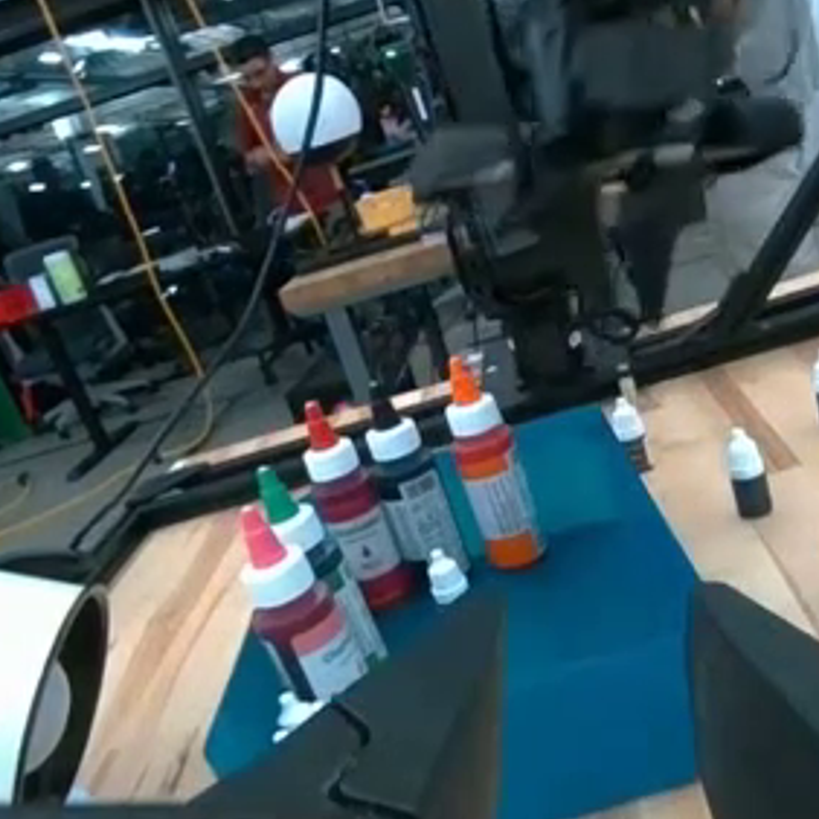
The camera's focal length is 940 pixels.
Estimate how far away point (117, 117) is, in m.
3.83
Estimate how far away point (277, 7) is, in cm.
372.2
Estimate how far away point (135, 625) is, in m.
0.62
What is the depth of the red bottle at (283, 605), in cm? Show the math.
True size ≈ 3.4 cm
Edges: (250, 628), (319, 583)
Apparent size = sqrt((319 - 250)^2 + (628 - 583)^2) = 82 px
Depth = focal length * true size / apparent size = 940 * 3.4 / 82 = 39.0 cm
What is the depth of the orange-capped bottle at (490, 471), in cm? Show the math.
True size ≈ 12.0 cm
Edges: (458, 359), (519, 568)
Apparent size = sqrt((519 - 458)^2 + (568 - 359)^2) = 218 px
Depth = focal length * true size / apparent size = 940 * 12.0 / 218 = 51.7 cm
